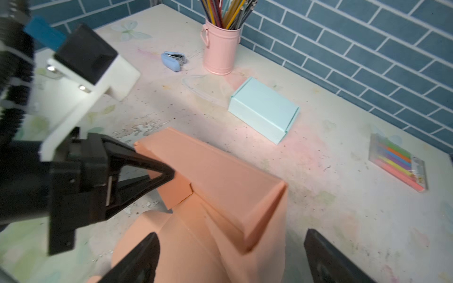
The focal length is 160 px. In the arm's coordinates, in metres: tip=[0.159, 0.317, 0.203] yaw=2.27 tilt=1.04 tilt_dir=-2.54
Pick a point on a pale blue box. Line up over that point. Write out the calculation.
Pale blue box: at (266, 111)
Spot straight below the gripper: (208, 250)
Gap right in the picture: about 0.118 m
Gap up in the picture: about 0.263 m
Picture right, in the arm's axes = (cos(yaw), sin(yaw)) = (cos(2.27), sin(2.27)) = (-0.644, 0.765)
Picture up, in the arm's axes = (-sin(yaw), cos(yaw)) = (-0.765, -0.644)
Move = gap right * picture right + gap up * picture up = 0.118 * (-0.644, 0.765) + 0.263 * (-0.765, -0.644) = (-0.277, -0.079) m
Goal = tip + move = (0.159, 0.317) + (-0.277, -0.079) = (-0.118, 0.238) m
Length of the move = sqrt((-0.277)^2 + (-0.079)^2) = 0.288 m
Lined up before the move (within 0.02 m)? 0.288 >= 0.02, so no
